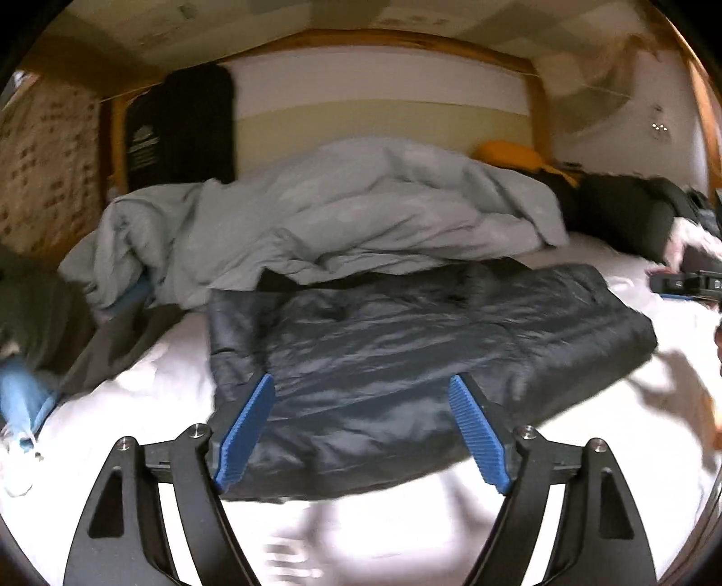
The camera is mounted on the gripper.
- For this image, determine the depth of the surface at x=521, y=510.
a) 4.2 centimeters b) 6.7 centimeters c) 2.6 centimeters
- a) 4.2 centimeters
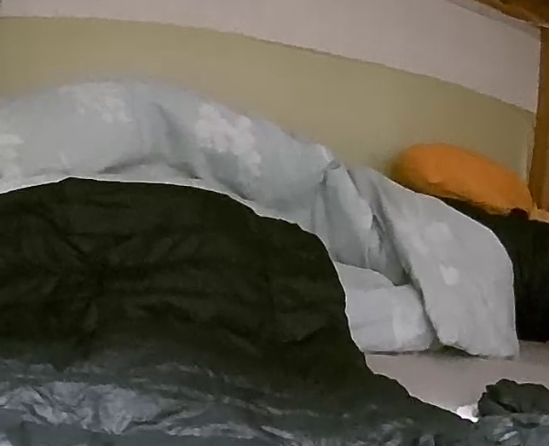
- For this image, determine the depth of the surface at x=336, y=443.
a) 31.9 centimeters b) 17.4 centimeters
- a) 31.9 centimeters
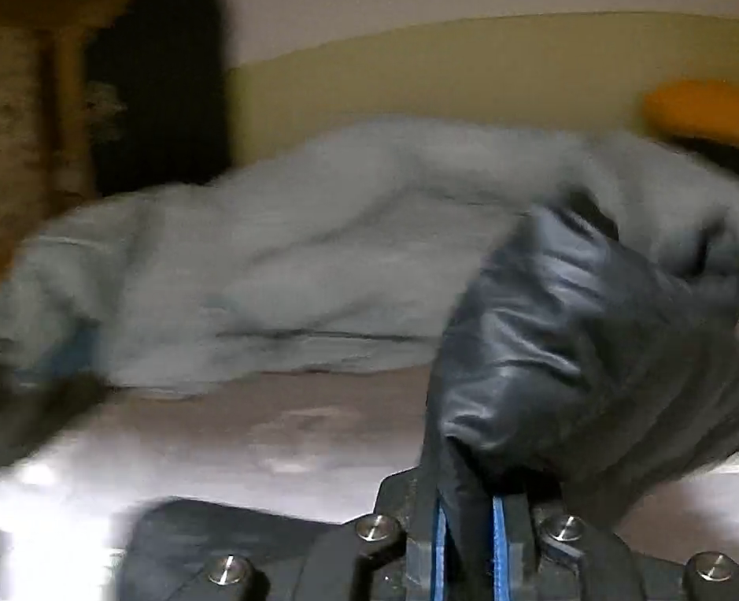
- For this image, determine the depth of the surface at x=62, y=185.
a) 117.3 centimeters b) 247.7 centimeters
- a) 117.3 centimeters
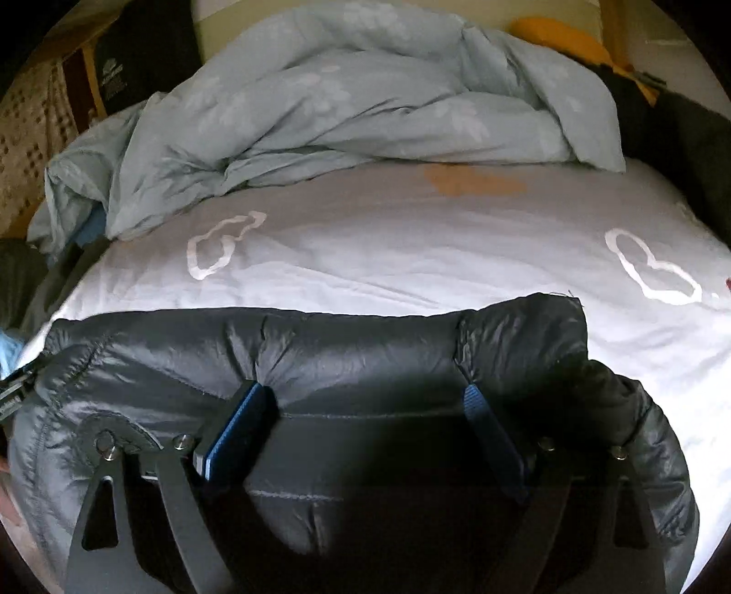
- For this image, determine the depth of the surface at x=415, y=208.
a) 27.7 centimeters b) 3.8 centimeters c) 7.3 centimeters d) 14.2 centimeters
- a) 27.7 centimeters
